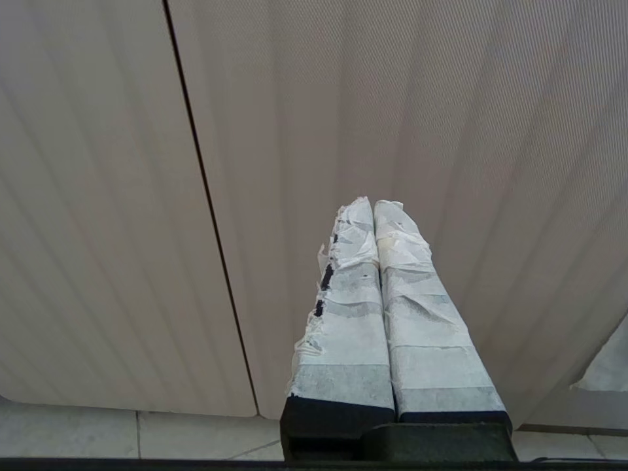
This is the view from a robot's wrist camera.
### Give me the range from the camera to pixel x=205, y=38. I need it in centimeters. Leave out the unit.
27.1

### In terms of distance from the camera, by what margin does pixel x=46, y=154 exceed pixel x=158, y=72 (centimeters)? Leave out the unit.
5.4

### Which of pixel x=295, y=110 or pixel x=598, y=256 is the shorter distance from the camera?
pixel x=295, y=110

### Is the separation between pixel x=92, y=218 and the camera under 94 centimetres?
Yes

### Need depth of pixel x=579, y=226 from the camera. I need it in centimeters. Leave out the unit.
35.6

